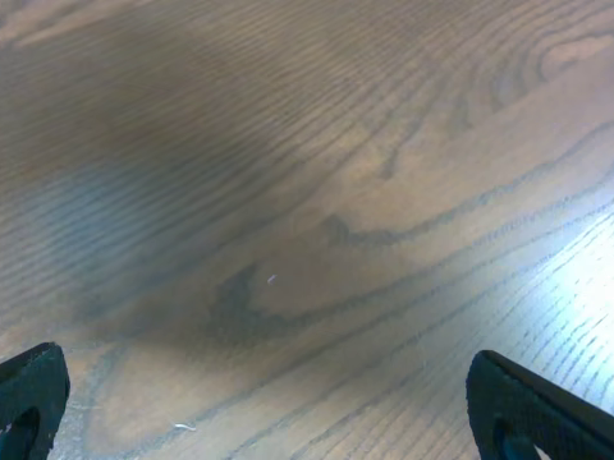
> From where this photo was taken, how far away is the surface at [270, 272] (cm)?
Its depth is about 22.6 cm.
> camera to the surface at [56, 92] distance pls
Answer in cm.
The camera is 22.4 cm from the surface at [56, 92].
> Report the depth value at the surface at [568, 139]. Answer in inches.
Looks like 12.7 in.
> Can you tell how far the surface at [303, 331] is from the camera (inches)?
The depth is 8.7 in.
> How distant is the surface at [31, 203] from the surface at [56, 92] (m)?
The distance is about 0.070 m.
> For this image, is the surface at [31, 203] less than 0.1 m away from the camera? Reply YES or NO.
NO
